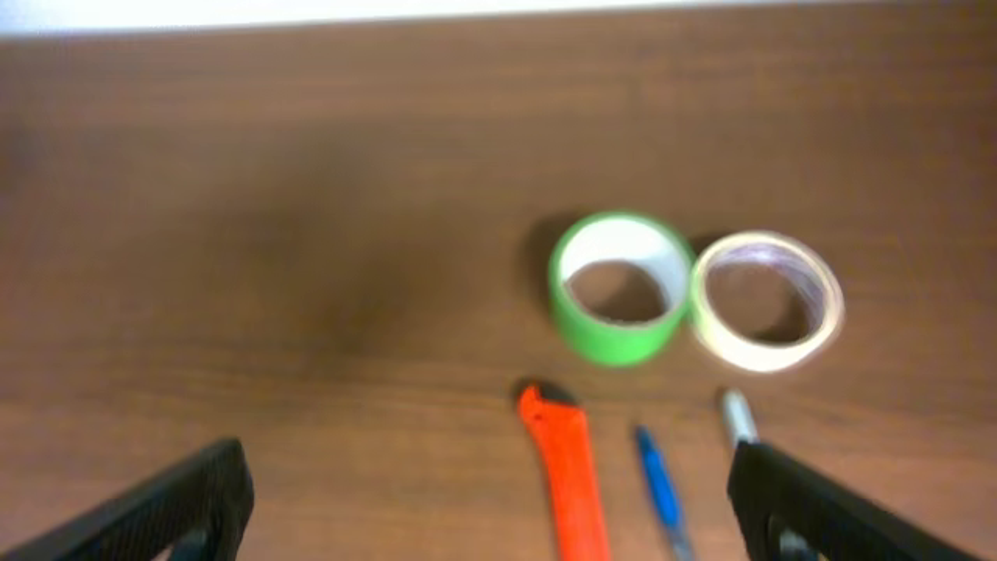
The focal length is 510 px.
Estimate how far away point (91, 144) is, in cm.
49.0
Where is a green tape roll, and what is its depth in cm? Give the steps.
Pixel: (617, 236)
Opposite edges: (609, 365), (626, 212)
Span in pixels = sqrt((626 - 609)^2 + (365 - 212)^2) = 154 px
True span ≈ 10.2 cm
Distance from the camera = focal length * true span / span in pixels = 510 * 10.2 / 154 = 33.8 cm
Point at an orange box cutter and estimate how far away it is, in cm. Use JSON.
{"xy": [552, 413], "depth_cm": 31.3}
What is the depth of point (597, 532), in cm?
28.7
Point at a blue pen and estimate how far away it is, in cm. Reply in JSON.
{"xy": [659, 482], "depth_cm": 29.5}
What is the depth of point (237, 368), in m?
0.363
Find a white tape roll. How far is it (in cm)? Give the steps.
Pixel: (750, 248)
Opposite edges: (767, 232), (767, 371)
Span in pixels = 371 - 232 = 139 px
True span ≈ 9.6 cm
Distance from the camera = focal length * true span / span in pixels = 510 * 9.6 / 139 = 35.2 cm
